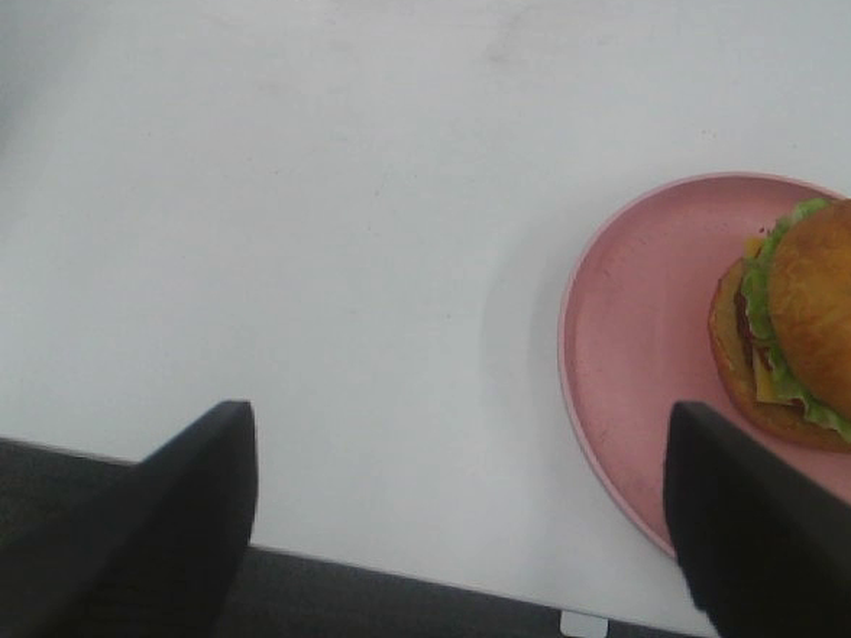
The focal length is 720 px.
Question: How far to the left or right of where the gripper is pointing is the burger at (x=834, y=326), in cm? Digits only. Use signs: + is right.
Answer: +16.9

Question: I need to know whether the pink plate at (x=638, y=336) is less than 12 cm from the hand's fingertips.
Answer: Nope

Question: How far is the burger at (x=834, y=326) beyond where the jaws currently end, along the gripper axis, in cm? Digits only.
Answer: 18.9

